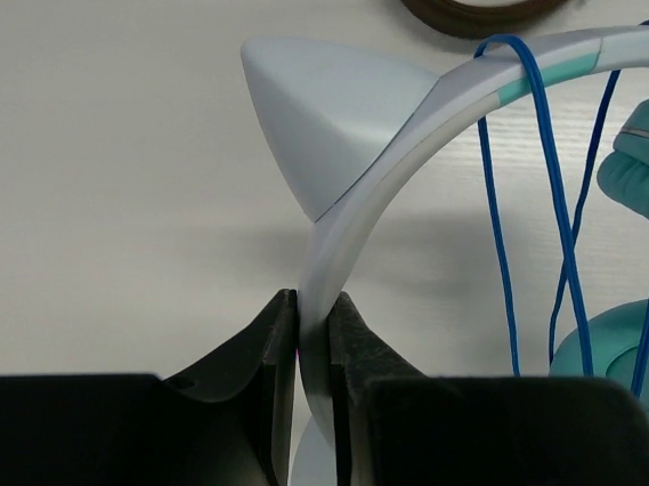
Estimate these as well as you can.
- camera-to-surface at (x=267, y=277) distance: 322 millimeters.
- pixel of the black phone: Not in the image.
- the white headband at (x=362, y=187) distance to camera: 106 millimeters.
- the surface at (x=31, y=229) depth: 345 millimeters.
